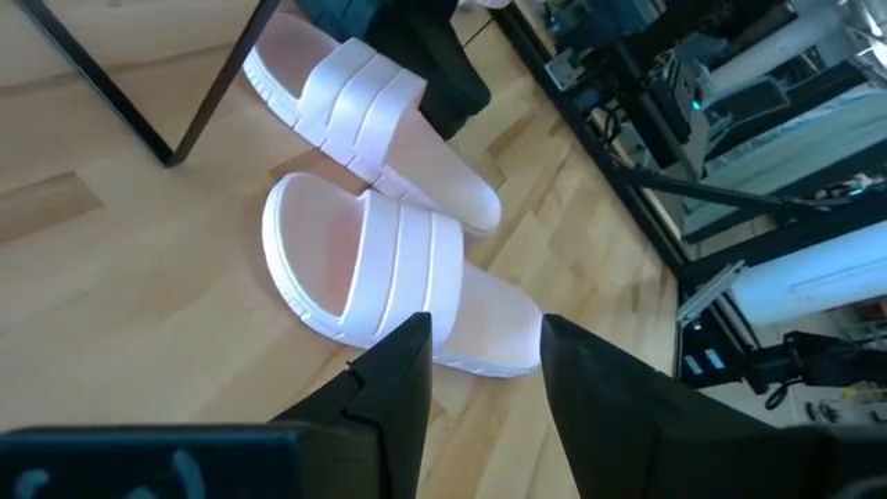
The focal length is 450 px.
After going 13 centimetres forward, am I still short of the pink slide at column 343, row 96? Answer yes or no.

Yes

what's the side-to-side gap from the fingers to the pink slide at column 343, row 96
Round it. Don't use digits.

Left: eight centimetres

